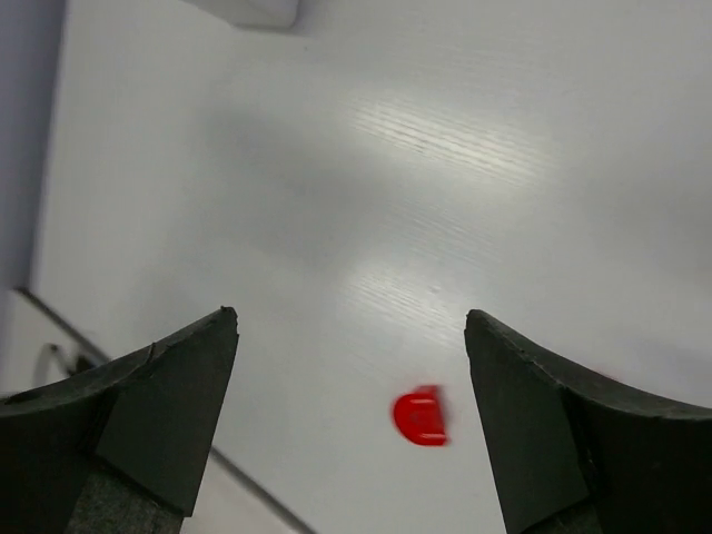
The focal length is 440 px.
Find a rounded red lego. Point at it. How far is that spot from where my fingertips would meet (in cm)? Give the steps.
Where the fingertips would meet: at (349, 319), depth ≈ 14.9 cm
Rounded red lego: at (421, 416), depth ≈ 34.9 cm
Ahead = object depth − fingertip depth = 34.9 − 14.9 = 20.0 cm
Right of the fingertips ≈ 5.0 cm
Down from the fingertips ≈ 10.3 cm
Total distance = √(ahead² + right² + down²) = √(20.0² + 5.0² + 10.3²) = 23.0 cm
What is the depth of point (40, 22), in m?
0.592
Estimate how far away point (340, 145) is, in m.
0.383
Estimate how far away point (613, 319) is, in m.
0.289
